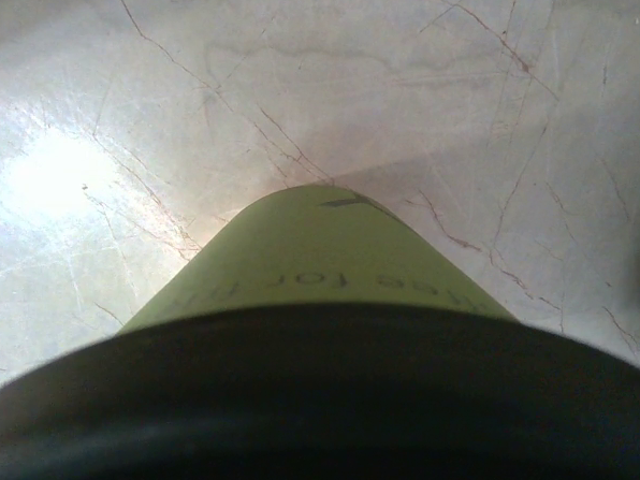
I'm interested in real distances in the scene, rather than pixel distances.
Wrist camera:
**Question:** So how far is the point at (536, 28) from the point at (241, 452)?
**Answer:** 12.7 centimetres

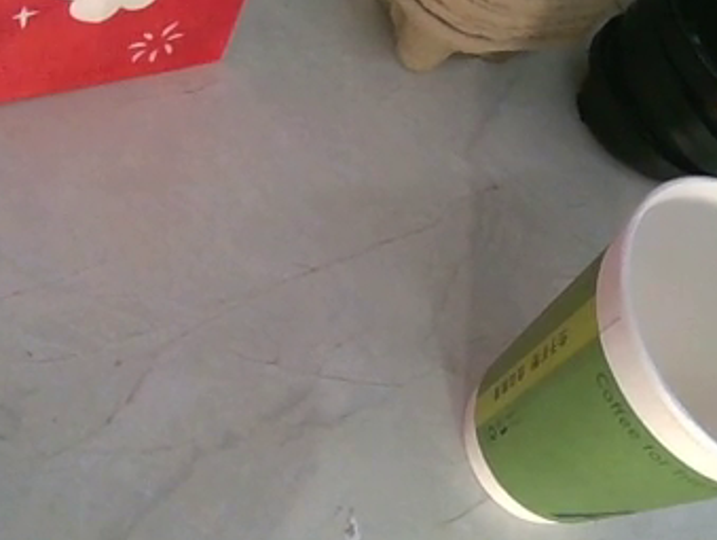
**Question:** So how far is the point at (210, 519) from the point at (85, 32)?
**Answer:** 15.4 centimetres

